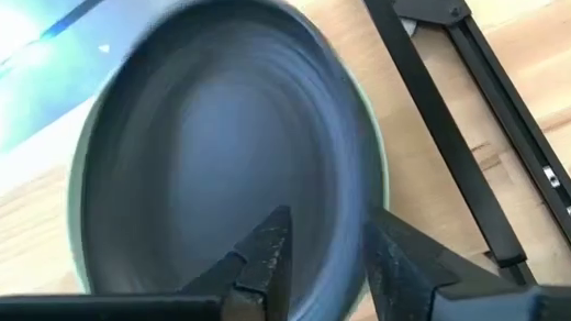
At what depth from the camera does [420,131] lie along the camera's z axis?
0.601 feet

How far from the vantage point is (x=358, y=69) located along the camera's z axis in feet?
0.65

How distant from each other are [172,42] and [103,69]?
1744 millimetres

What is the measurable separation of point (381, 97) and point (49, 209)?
0.861 feet

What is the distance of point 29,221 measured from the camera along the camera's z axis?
287mm

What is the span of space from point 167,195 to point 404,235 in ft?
0.56

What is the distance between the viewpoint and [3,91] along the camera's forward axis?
6.489 ft

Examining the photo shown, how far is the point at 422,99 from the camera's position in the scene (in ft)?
0.53

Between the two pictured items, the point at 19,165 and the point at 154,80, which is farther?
the point at 19,165

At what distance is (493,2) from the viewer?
31.3cm

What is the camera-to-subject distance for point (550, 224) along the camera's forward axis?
0.28m

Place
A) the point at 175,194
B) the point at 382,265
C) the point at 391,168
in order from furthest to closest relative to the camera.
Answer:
the point at 175,194
the point at 391,168
the point at 382,265

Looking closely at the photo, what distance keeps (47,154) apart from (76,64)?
179.5 centimetres

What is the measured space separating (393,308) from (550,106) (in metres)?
0.29

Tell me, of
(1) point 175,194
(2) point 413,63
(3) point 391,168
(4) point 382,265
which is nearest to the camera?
(4) point 382,265

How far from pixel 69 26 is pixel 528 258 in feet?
7.16

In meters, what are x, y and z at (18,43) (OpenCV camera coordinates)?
(-1.483, -0.649, 1.979)

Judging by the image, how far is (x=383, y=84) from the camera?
7.60 inches

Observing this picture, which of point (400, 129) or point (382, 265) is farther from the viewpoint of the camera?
point (400, 129)

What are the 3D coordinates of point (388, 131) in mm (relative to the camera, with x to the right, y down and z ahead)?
(55, -16, 190)

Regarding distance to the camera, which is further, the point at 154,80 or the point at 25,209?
the point at 25,209

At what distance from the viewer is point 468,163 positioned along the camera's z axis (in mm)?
152

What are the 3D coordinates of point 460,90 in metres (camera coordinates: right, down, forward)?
(0.158, -0.063, 0.315)
